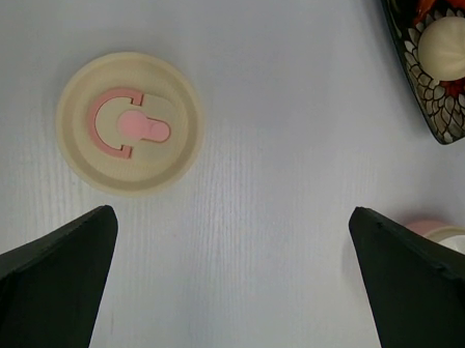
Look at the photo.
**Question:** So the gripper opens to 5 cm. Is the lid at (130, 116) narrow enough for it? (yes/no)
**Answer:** no

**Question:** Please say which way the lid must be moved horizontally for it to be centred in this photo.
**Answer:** right

